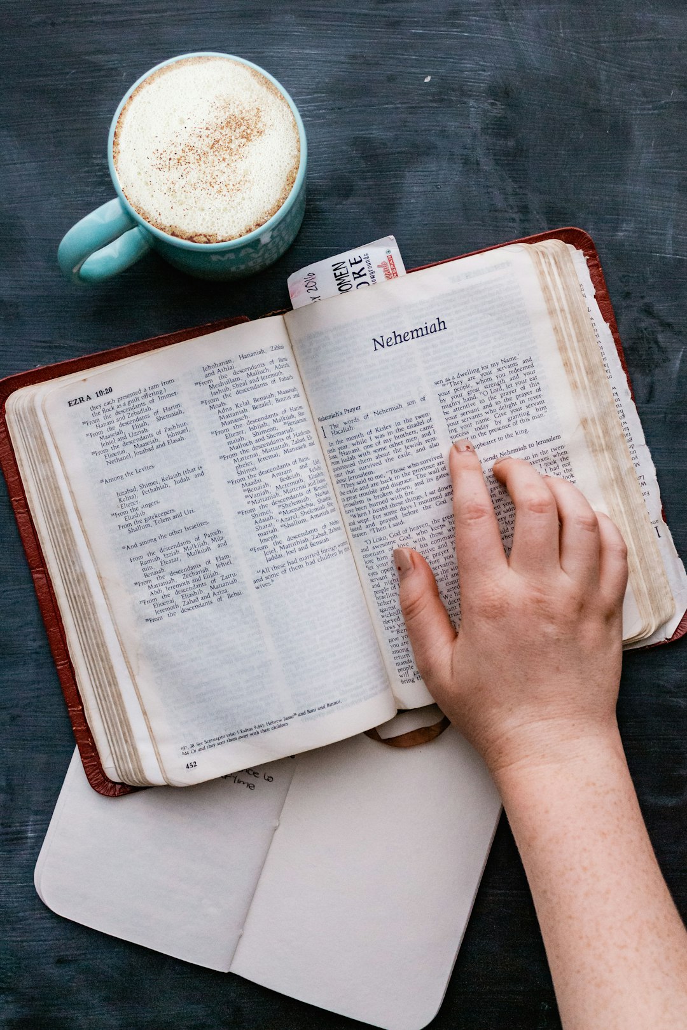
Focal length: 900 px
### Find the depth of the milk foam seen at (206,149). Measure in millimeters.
Roughly 396 millimeters.

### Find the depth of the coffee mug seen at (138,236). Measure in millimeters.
Roughly 418 millimeters.

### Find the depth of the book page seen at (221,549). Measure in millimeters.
Roughly 469 millimeters.

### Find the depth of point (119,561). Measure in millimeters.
Roughly 468 millimeters.

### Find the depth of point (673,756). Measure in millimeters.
Roughly 497 millimeters.

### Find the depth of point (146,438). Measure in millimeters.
Roughly 465 millimeters.

